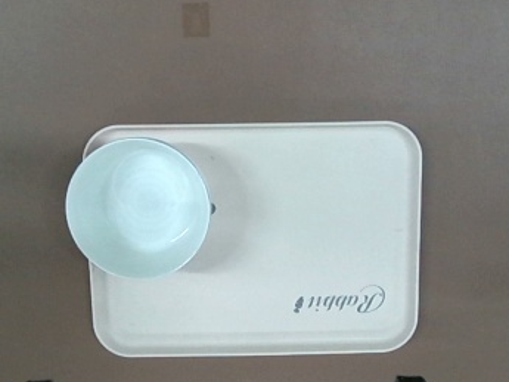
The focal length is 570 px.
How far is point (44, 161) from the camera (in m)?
0.527
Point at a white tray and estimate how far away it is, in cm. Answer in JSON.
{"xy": [304, 269], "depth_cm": 54.3}
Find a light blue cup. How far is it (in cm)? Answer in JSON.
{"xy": [139, 207], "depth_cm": 51.5}
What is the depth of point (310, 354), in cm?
55.6
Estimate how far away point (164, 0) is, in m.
0.506
